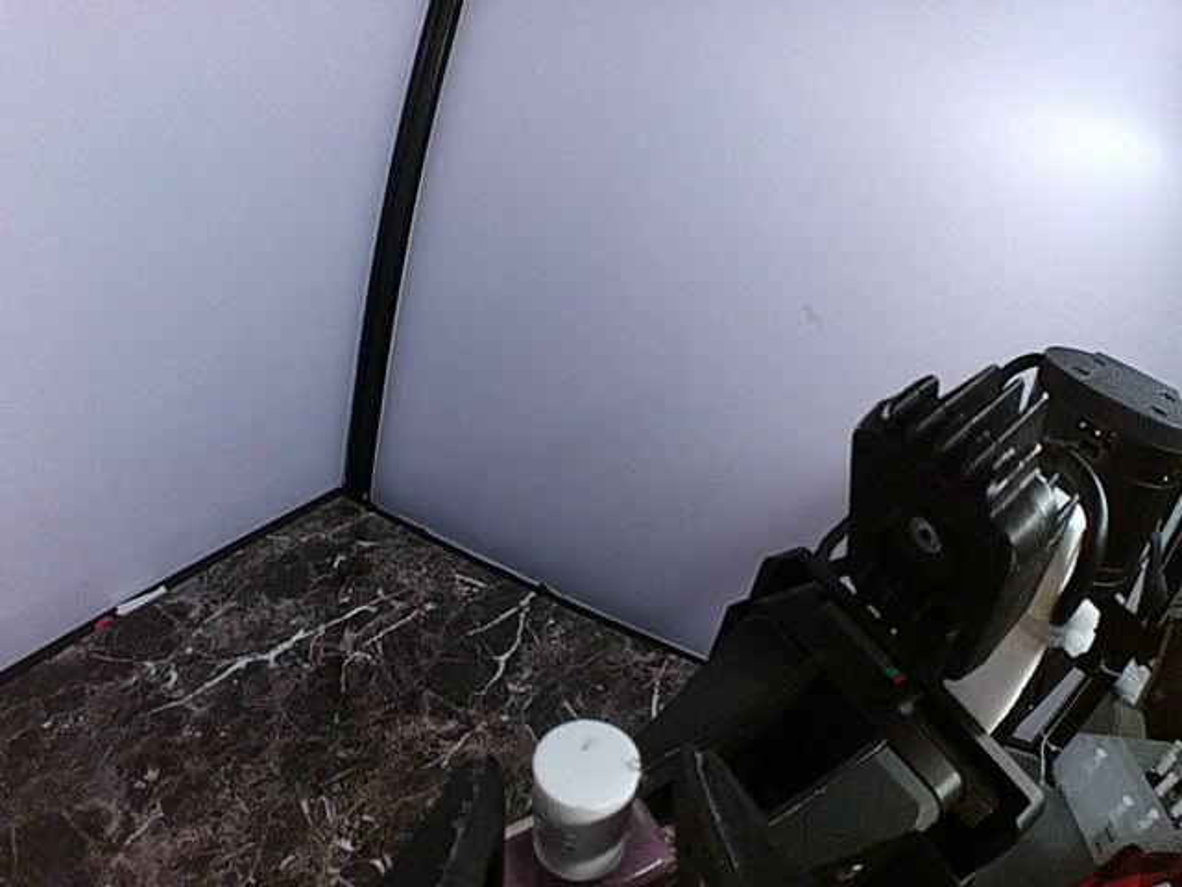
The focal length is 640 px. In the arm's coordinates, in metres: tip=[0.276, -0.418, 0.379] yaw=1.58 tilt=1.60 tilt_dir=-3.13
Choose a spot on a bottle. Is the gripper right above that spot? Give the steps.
Bottle: pixel (588, 832)
Where the gripper would land: (591, 782)
Error right in the image ~ 0.000 m
Error up in the image ~ -0.011 m
Image right, in the arm's axes = (cos(yaw), sin(yaw)) = (cos(1.58), sin(1.58)) = (-0.009, 1.000)
Image up, in the arm's axes = (-sin(yaw), cos(yaw)) = (-1.000, -0.009)
Move = error right * image right + error up * image up = 0.000 * (-0.009, 1.000) + (-0.011) * (-1.000, -0.009) = (0.011, 0.000) m
New position = tip + move = (0.276, -0.418) + (0.011, 0.000) = (0.287, -0.418) m
Distance to move = sqrt(0.011**2 + 0.000**2) = 0.011 m
Lined up (within 0.02 m)? 0.011 < 0.02, so yes
